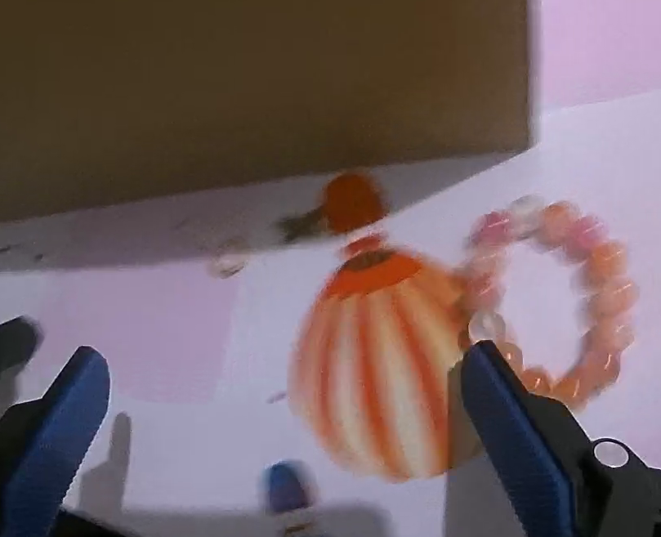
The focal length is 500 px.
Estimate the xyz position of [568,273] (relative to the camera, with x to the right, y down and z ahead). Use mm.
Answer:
(60, 2, 117)

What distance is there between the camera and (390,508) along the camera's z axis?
110 millimetres

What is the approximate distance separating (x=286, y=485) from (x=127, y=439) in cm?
5.4

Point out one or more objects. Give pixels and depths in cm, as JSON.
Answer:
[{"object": "big open cardboard box", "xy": [208, 29], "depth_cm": 9.5}]

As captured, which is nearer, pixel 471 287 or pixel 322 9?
pixel 322 9

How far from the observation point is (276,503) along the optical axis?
0.12 m

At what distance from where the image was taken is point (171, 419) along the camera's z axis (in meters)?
0.14

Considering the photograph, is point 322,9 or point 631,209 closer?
point 322,9

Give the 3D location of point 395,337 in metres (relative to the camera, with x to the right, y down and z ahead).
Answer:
(0.016, 0.017, 0.127)

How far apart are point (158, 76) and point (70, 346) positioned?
103mm

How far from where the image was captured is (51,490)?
77 millimetres

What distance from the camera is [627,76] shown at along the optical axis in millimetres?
128

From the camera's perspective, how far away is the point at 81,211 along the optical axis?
18.7 cm

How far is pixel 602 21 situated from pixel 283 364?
0.15m

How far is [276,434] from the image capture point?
126mm

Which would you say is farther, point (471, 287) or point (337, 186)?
point (337, 186)

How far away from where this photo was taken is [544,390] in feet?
0.36

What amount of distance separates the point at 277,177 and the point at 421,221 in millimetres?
50
